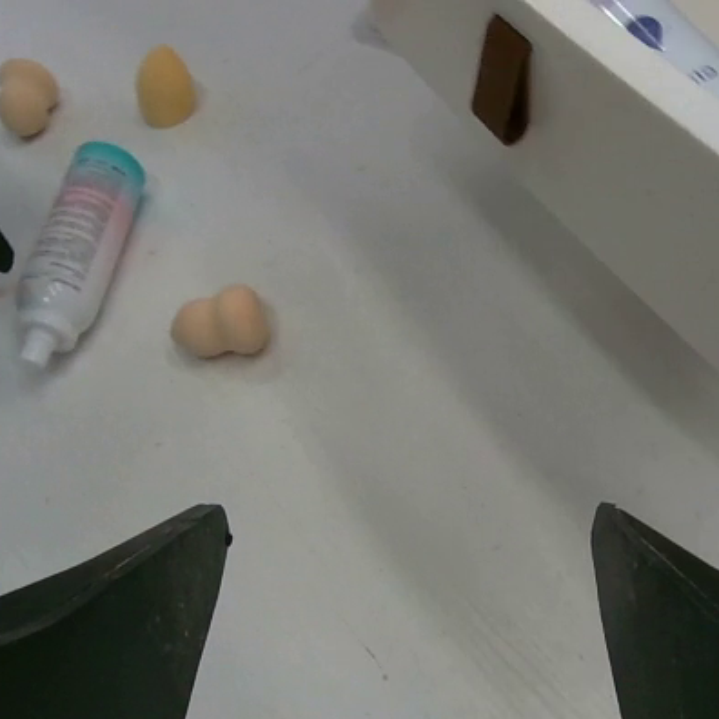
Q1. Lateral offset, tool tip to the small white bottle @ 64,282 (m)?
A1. 0.214 meters to the left.

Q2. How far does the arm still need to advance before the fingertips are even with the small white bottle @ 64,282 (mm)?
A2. 252 millimeters.

